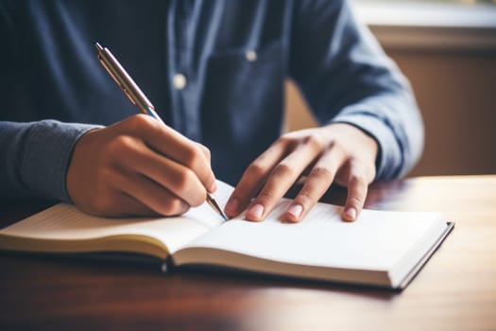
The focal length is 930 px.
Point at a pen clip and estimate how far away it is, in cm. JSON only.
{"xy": [115, 79], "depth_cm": 60.8}
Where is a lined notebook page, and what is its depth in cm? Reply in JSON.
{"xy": [327, 237], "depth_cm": 53.0}
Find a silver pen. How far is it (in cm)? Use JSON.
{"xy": [138, 99], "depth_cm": 60.5}
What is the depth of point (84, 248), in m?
0.529
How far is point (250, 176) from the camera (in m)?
0.606
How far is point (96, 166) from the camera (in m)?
0.561
